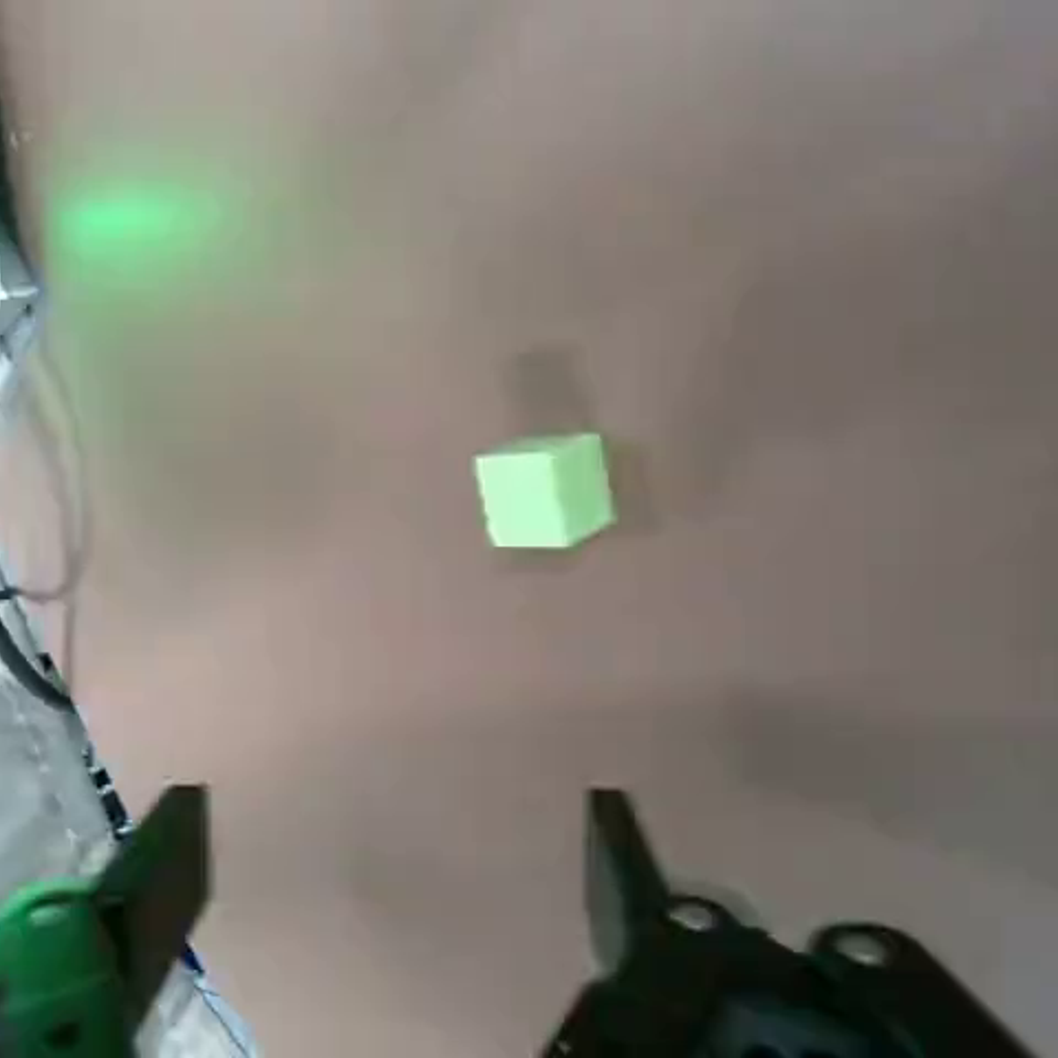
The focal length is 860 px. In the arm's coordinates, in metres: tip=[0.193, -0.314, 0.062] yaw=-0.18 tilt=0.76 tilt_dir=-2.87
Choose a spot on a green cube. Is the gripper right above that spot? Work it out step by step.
Green cube: at (545, 490)
Where the gripper would land: (600, 662)
Gap right in the picture ≈ -0.005 m
Gap up in the picture ≈ 0.048 m
Picture right, in the arm's axes = (cos(yaw), sin(yaw)) = (cos(-0.18), sin(-0.18)) = (0.984, -0.179)
Picture up, in the arm's axes = (-sin(yaw), cos(yaw)) = (0.179, 0.984)
Move = gap right × picture right + gap up × picture up = -0.005 × (0.984, -0.179) + 0.048 × (0.179, 0.984) = (0.004, 0.048) m
Target = tip + move = (0.193, -0.314) + (0.004, 0.048) = (0.197, -0.266) m
Length of the move = √(0.004² + 0.048²) = 0.048 m
Lined up (within 0.02 m)? 0.048 ≥ 0.02, so no
